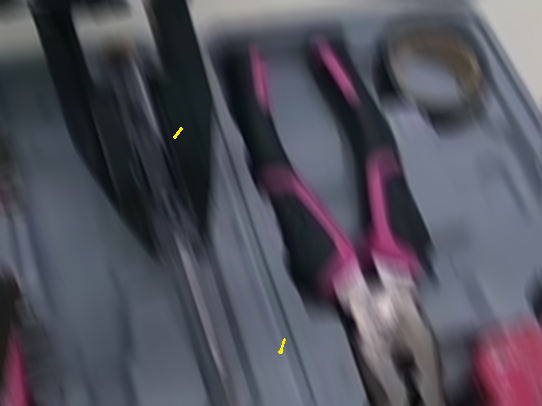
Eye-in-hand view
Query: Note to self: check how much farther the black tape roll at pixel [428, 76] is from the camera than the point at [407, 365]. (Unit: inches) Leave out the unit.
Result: 2.7
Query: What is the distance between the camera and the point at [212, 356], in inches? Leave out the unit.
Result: 8.5
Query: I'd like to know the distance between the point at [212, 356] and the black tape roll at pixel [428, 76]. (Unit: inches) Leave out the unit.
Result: 5.7
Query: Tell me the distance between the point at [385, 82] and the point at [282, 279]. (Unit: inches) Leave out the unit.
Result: 3.7
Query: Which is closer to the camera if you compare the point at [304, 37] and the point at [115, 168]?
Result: point at [115, 168]
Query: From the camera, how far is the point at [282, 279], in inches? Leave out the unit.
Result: 9.2
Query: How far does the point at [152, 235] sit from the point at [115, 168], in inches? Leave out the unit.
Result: 0.9
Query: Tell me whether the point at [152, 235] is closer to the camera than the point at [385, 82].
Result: yes
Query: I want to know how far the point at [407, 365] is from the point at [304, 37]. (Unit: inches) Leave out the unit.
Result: 5.1
